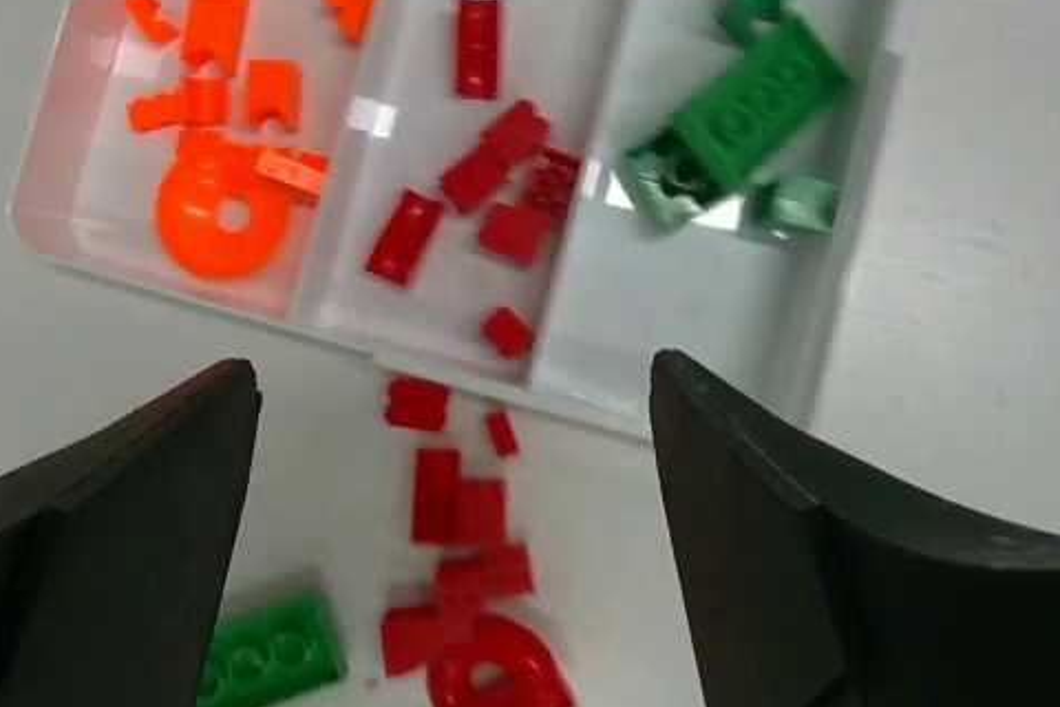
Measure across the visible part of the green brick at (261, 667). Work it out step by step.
Real span: about 3.1 cm
Edge pixels: (242, 616), (274, 703)
Apparent span = sqrt((274 - 242)^2 + (703 - 616)^2) = 93 px
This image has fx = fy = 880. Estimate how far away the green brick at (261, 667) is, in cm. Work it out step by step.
Depth = focal length * real span / apparent span = 880 * 3.1 / 93 = 29.3 cm
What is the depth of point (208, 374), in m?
0.13
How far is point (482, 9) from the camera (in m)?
0.30
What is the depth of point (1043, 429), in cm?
29.8
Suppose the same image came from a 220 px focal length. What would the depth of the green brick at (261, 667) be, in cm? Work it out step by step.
Depth = focal length * real span / apparent span = 220 * 3.1 / 93 = 7.3 cm
